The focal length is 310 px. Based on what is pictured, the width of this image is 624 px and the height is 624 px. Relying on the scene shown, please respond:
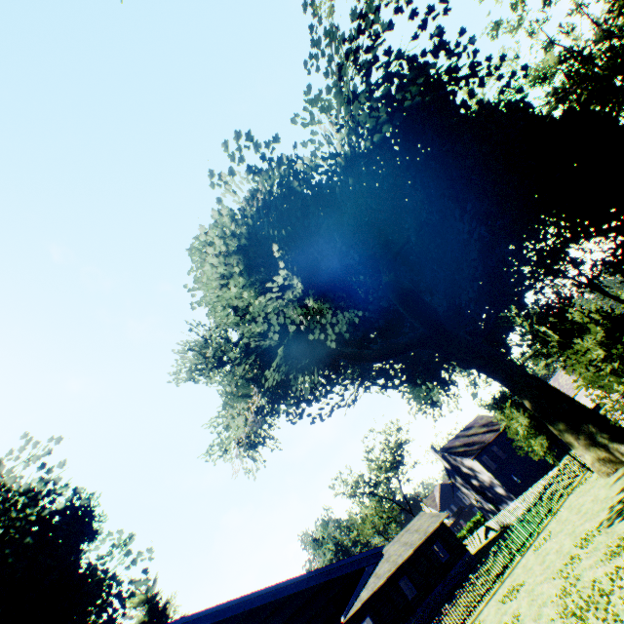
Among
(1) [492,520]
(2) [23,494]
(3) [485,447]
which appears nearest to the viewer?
(2) [23,494]

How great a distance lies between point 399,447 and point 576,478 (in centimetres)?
3384

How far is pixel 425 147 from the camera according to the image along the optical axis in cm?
1841

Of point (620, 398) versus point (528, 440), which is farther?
point (620, 398)

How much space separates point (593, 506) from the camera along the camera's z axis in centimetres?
1669

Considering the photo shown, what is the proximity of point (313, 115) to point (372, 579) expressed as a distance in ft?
137

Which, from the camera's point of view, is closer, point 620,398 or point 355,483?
point 620,398

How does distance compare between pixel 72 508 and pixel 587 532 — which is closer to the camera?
pixel 72 508

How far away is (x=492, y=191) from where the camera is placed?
1767 cm

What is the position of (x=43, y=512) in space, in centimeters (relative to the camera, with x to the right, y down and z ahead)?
(-1101, 821, 1279)

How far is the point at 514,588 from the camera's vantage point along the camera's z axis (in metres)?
16.7

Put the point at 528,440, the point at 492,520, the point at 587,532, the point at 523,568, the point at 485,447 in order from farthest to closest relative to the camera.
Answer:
the point at 485,447 → the point at 492,520 → the point at 528,440 → the point at 523,568 → the point at 587,532

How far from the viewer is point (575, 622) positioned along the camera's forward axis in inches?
383

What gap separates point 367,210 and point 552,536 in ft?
72.5

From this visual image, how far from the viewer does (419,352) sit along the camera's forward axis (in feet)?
100

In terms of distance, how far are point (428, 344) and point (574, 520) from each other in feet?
42.7

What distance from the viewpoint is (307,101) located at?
1794cm

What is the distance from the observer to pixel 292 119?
1764 cm

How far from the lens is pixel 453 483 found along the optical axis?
5162 centimetres

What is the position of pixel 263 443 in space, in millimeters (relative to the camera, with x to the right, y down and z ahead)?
(-4140, 11250, 26766)

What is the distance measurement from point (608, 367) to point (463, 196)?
13.6 metres

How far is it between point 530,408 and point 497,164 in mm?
16196

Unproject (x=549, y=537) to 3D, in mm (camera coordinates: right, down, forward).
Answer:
(14161, 13463, 18609)
